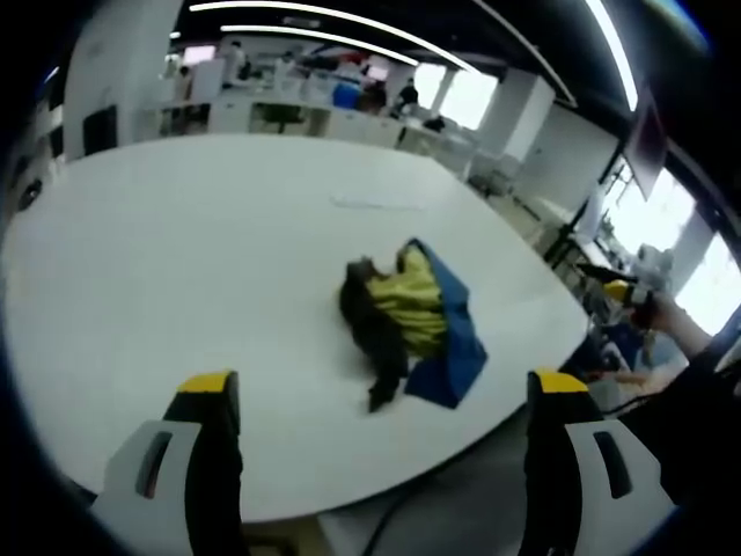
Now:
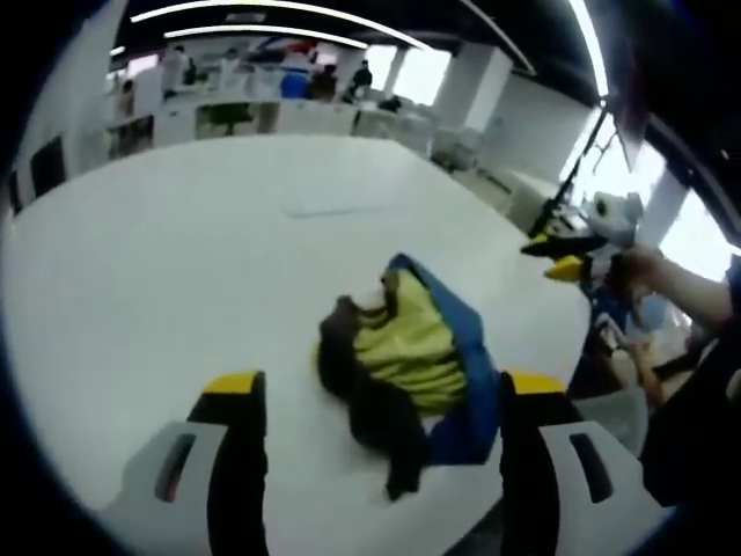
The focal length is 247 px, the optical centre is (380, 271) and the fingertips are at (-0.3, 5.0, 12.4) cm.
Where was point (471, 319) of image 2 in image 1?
[460, 288]
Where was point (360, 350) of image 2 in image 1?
[371, 290]
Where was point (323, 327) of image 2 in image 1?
[349, 266]
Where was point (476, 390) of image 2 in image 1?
[457, 346]
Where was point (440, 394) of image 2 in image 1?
[424, 334]
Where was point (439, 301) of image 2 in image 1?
[435, 269]
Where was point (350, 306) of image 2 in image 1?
[370, 267]
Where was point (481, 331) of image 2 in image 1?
[466, 300]
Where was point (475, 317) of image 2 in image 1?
[463, 289]
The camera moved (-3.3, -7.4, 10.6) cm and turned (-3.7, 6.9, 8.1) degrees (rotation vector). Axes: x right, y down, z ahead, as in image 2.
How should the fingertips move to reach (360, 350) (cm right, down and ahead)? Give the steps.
Same point in image 1: (371, 290)
Lens distortion: small
With the camera's turn undone = (371, 290) rotated by (3.7, -6.9, -8.1) degrees = (343, 277)
Disparity in y = 277 − 350 = -73 px
Pixels from centre = 277 − 271 = 6 px
Depth = (focal length × move down − pixels from centre × move ahead) ÷ disparity = (247 × (-7.4) − 6 × 10.6) ÷ (-73) = (-1827.8 − 63.6) ÷ (-73) = -1891.4 ÷ (-73) = 25.9 cm
Right of the camera ≈ -2.2 cm
Down from the camera ≈ 8.6 cm
Offset = (right, down, depth) − fingertips = (-2.2, 8.6, 25.9) − (-0.3, 5.0, 12.4) = (-1.9, 3.6, 13.5) cm
Is that point where the fingertips would close? no
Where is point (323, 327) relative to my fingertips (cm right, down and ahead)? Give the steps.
Same point in image 1: (349, 266)
Lens distortion: small
With the camera's turn undone = (349, 266) rotated by (3.7, -6.9, -8.1) degrees = (317, 256)
Disparity in y = 256 − 327 = -71 px
Pixels from centre = 256 − 271 = -15 px
Depth = (focal length × move down − pixels from centre × move ahead) ÷ disparity = (247 × (-7.4) − (-15) × 10.6) ÷ (-71) = (-1827.8 − (-159)) ÷ (-71) = -1668.8 ÷ (-71) = 23.5 cm
Right of the camera ≈ -5.6 cm
Down from the camera ≈ 5.5 cm
Offset = (right, down, depth) − fingertips = (-5.6, 5.5, 23.5) − (-0.3, 5.0, 12.4) = (-5.3, 0.5, 11.1) cm
Is that point where the fingertips would close? no
